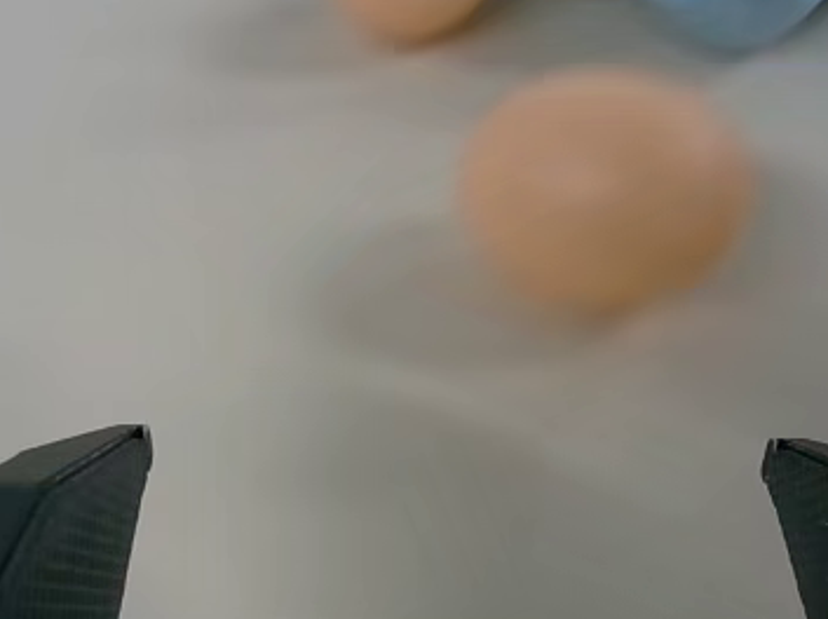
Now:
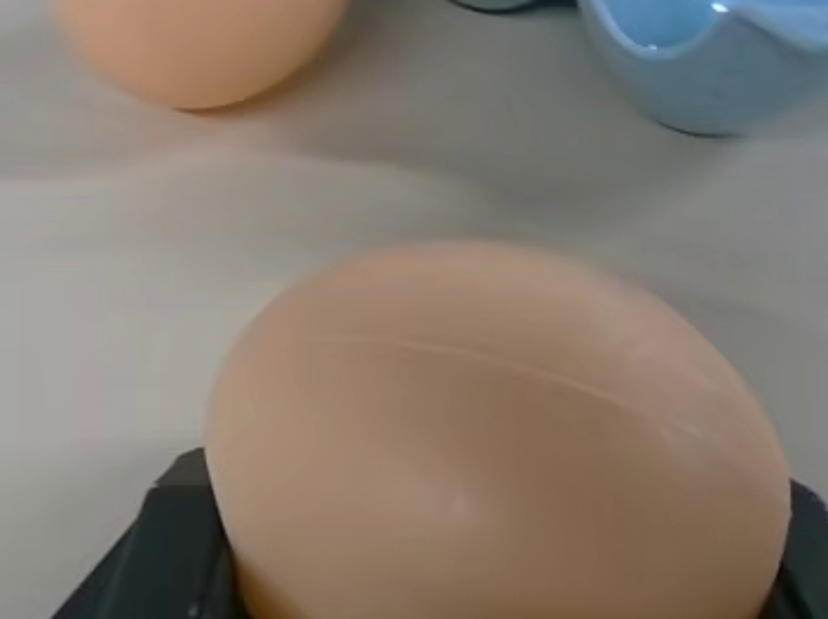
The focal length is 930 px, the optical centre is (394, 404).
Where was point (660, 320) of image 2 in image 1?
[649, 94]
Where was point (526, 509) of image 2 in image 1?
[578, 156]
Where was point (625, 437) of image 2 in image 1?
[624, 130]
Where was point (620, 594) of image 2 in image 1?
[618, 190]
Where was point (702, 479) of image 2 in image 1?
[659, 148]
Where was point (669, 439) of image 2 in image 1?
[645, 132]
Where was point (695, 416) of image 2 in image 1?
[659, 126]
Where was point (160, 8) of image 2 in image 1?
out of view
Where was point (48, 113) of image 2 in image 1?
[308, 54]
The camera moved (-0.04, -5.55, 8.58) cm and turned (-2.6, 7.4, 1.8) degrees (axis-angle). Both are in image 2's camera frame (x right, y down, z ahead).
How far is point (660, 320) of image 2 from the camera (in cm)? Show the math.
Same point in image 1: (649, 94)
Lens distortion: small
Without the rotation = (649, 94) rotated by (2.6, -7.4, -1.8) degrees = (516, 49)
Disparity in y = 49 - 320 = -271 px
Pixels from centre = 49 - 404 = -355 px
Depth = (focal length * move down - pixels from centre * move ahead) / disparity = (930 * (-5.55) - (-355) * 8.58) / (-271) = (-5161.5 - (-3045.9)) / (-271) = -2115.6 / (-271) = 7.8 cm
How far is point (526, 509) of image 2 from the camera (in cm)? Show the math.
Same point in image 1: (578, 156)
Lens distortion: small
Without the rotation = (578, 156) rotated by (2.6, -7.4, -1.8) degrees = (449, 111)
Disparity in y = 111 - 509 = -398 px
Pixels from centre = 111 - 404 = -293 px
Depth = (focal length * move down - pixels from centre * move ahead) / disparity = (930 * (-5.55) - (-293) * 8.58) / (-398) = (-5161.5 - (-2513.94)) / (-398) = -2647.56 / (-398) = 6.7 cm
